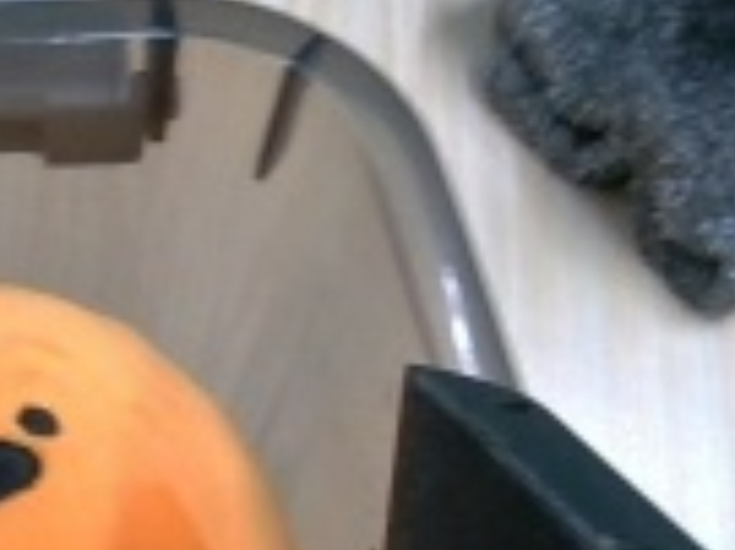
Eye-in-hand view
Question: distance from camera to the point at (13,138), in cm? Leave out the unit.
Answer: 19

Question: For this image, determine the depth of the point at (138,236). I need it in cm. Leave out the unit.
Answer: 21

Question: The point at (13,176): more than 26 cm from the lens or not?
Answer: no

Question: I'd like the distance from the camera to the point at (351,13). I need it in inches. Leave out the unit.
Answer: 15

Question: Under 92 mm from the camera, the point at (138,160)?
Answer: no

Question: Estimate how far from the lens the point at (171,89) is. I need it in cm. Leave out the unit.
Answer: 19

